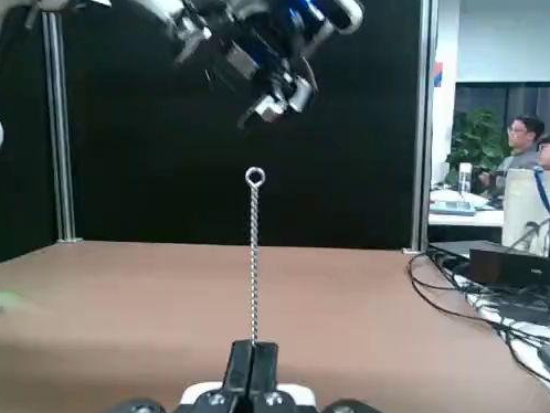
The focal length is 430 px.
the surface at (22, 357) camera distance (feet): 2.1
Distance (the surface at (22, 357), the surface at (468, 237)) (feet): 5.8
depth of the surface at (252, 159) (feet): 4.4
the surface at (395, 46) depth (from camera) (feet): 4.1
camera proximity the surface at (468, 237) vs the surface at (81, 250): surface at (81, 250)
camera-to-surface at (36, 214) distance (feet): 4.2
